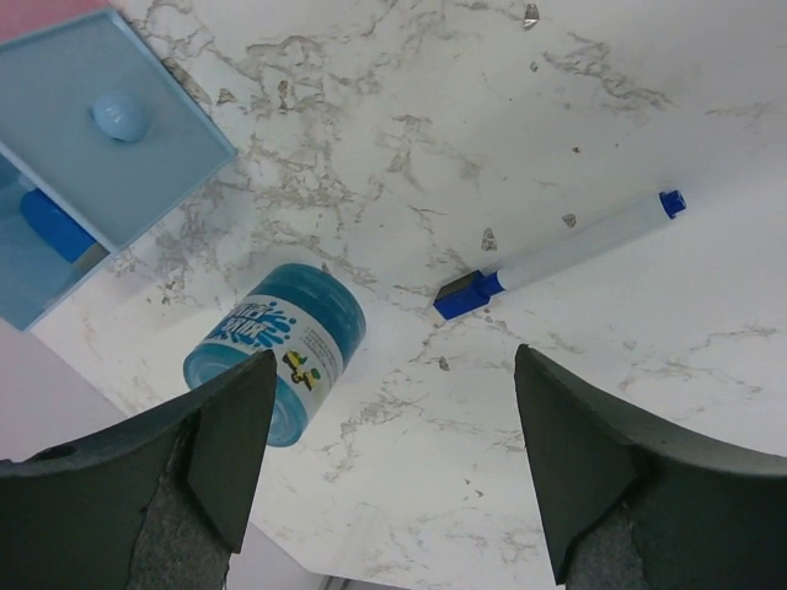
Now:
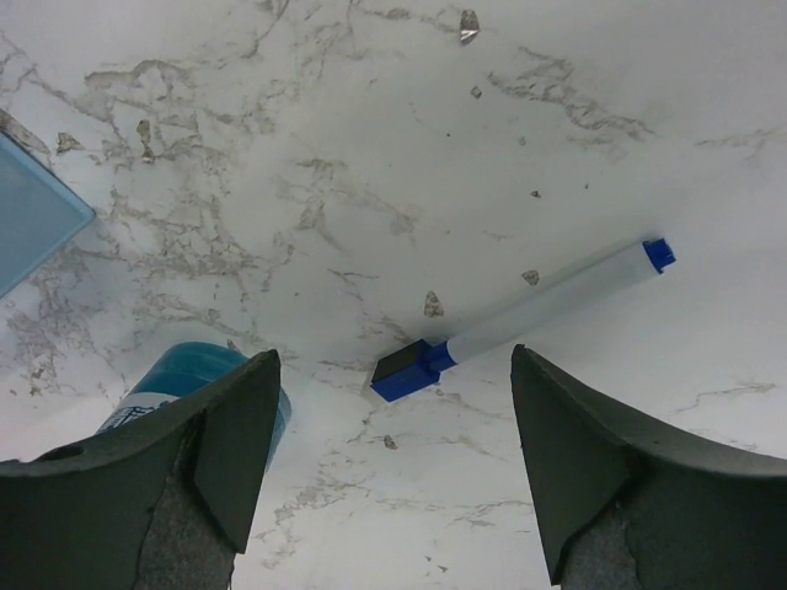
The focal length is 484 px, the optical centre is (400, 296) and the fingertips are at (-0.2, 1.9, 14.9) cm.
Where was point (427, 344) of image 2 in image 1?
[481, 274]
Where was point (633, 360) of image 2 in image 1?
[653, 298]
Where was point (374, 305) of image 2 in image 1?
[442, 238]
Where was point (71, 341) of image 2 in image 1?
[201, 258]
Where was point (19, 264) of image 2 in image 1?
[174, 193]
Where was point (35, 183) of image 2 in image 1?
[197, 127]
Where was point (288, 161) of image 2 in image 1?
[386, 116]
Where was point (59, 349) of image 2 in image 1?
[190, 265]
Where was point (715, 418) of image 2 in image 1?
[723, 359]
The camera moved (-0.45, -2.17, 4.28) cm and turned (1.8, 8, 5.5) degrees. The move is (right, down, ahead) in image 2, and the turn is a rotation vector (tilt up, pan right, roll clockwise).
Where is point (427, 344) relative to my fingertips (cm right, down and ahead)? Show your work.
Same point in image 1: (481, 274)
Lens distortion: small
With the camera's turn undone = (481, 274) rotated by (-1.8, -8, -5.5) degrees = (411, 285)
Disparity in y = 285 - 344 = -59 px
Pixels from centre = 285 - 296 = -11 px
Depth = (focal length · move down - pixels from centre · move ahead) / disparity = (484 · (-2.17) - (-11) · 4.28) / (-59) = (-1050.28 - (-47.08)) / (-59) = -1003.2 / (-59) = 17.0 cm
Right of the camera = (x - centre x) · depth / focal length = (427 - 400) · 17.0 / 484 = 0.9 cm
Down from the camera = (y - centre y) · depth / focal length = (344 - 296) · 17.0 / 484 = 1.7 cm
From the fingertips = (right, down, depth) - fingertips = (0.9, 1.7, 17.0) - (-0.2, 1.9, 14.9) = (1.1, -0.2, 2.1) cm
Between the fingers? maybe
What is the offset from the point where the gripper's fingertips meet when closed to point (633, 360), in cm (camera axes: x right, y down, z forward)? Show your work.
Same point in image 1: (653, 298)
Lens distortion: small
With the camera's turn undone = (653, 298) rotated by (-1.8, -8, -5.5) degrees = (572, 293)
Disparity in y = 293 - 360 = -67 px
Pixels from centre = 293 - 296 = -3 px
Depth = (focal length · move down - pixels from centre · move ahead) / disparity = (484 · (-2.17) - (-3) · 4.28) / (-67) = (-1050.28 - (-12.84)) / (-67) = -1037.44 / (-67) = 15.5 cm
Right of the camera = (x - centre x) · depth / focal length = (633 - 400) · 15.5 / 484 = 7.5 cm
Down from the camera = (y - centre y) · depth / focal length = (360 - 296) · 15.5 / 484 = 2.0 cm
From the fingertips = (right, down, depth) - fingertips = (7.5, 2.0, 15.5) - (-0.2, 1.9, 14.9) = (7.7, 0.1, 0.6) cm
Between the fingers? no
